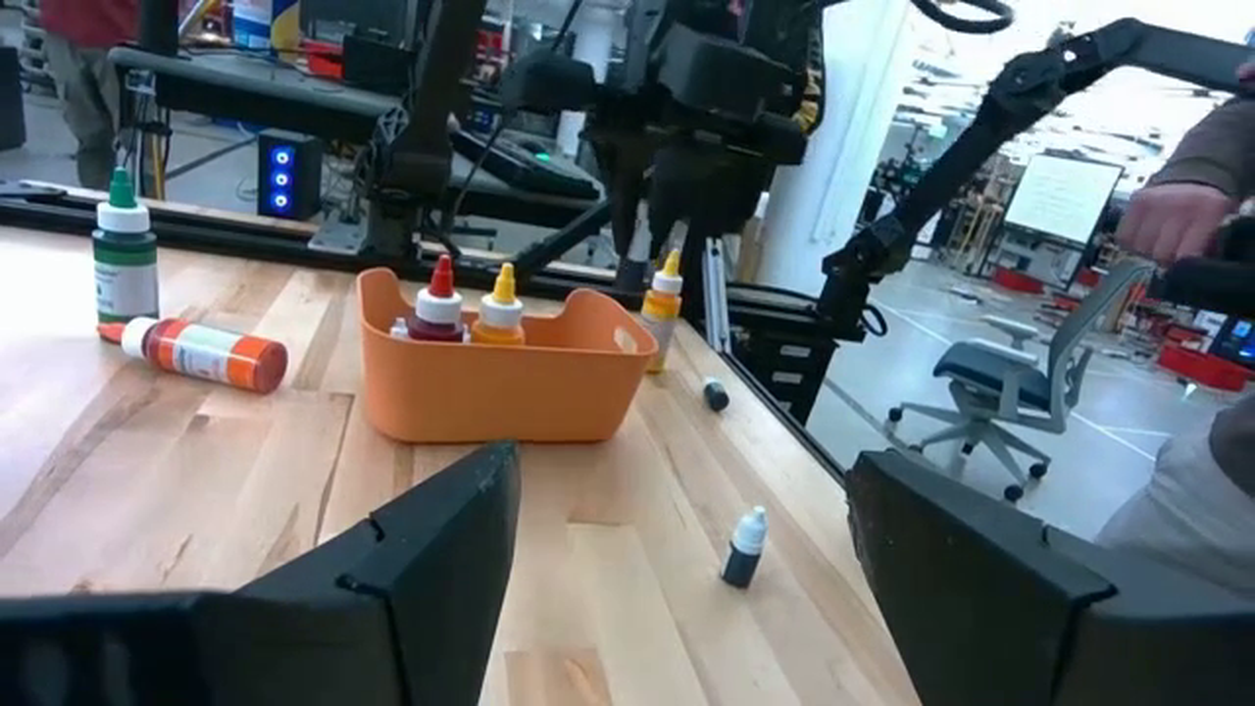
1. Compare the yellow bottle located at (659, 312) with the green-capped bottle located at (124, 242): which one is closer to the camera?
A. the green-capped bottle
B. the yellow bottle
A
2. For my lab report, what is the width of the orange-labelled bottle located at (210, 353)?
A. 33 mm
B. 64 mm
A
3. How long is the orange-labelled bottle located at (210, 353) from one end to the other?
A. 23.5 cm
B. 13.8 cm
B
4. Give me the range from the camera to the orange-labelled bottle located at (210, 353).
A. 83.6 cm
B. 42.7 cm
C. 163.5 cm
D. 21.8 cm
B
